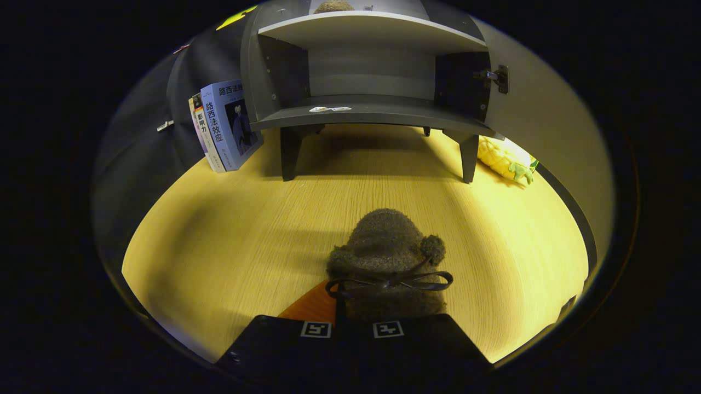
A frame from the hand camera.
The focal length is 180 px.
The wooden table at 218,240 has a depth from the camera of 8.1 inches.
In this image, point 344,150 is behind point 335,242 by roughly 6.5 inches.
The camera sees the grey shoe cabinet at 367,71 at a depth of 13.9 inches.
